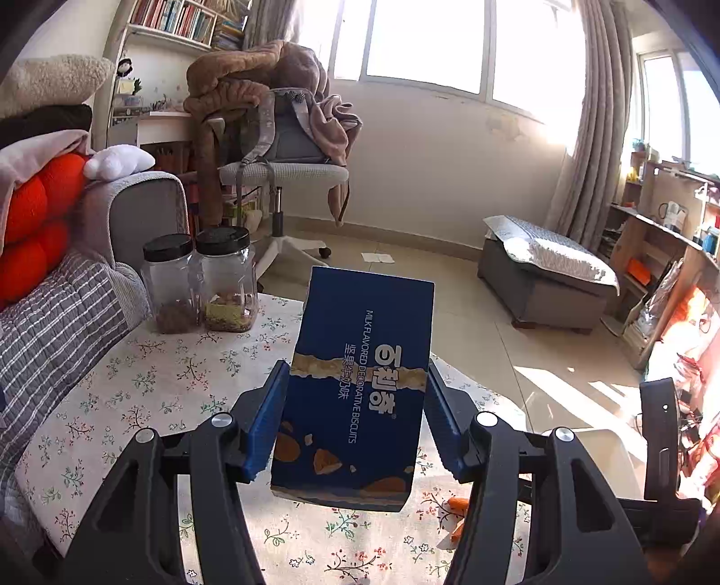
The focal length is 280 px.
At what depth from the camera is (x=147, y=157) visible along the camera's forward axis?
1.394 ft

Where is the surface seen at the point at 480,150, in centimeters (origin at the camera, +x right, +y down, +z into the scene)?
(77.6, -91.1, 141.4)

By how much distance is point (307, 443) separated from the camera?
9.1cm

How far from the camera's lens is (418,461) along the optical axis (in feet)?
0.89

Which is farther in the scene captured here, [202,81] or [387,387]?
[202,81]

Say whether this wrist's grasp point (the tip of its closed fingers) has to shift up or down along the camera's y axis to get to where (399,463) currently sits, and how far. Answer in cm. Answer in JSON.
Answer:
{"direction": "down", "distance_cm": 2.6}

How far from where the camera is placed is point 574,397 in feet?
2.27

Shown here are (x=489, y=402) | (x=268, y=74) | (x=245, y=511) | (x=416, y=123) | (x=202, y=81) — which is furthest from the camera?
(x=416, y=123)

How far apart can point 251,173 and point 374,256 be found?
89.8 centimetres

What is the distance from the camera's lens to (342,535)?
0.19 meters

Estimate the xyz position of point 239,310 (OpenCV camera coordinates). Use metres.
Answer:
(-0.194, 0.021, 0.441)

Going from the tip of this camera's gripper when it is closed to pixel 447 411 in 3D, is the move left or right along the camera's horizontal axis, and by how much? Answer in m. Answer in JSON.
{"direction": "right", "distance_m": 0.032}

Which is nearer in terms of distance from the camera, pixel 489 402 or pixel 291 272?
pixel 489 402

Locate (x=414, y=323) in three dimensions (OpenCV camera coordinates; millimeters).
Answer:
(24, 10, 111)

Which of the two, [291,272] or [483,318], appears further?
[291,272]

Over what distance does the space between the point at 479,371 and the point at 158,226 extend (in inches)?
37.75

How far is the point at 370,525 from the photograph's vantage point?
20.2 centimetres

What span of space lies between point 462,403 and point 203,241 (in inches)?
16.19

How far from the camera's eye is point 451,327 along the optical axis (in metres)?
1.01

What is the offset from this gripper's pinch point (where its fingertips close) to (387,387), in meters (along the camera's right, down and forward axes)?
(0.013, -0.001, -0.030)

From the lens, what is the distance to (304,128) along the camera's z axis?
93.1 centimetres

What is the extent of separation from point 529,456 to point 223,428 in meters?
0.09

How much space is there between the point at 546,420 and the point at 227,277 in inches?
35.03

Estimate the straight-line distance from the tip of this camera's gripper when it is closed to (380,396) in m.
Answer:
0.03

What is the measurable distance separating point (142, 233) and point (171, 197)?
0.337 feet

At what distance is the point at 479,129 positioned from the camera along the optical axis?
134.9cm

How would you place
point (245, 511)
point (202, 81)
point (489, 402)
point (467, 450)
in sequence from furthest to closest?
point (202, 81)
point (489, 402)
point (245, 511)
point (467, 450)
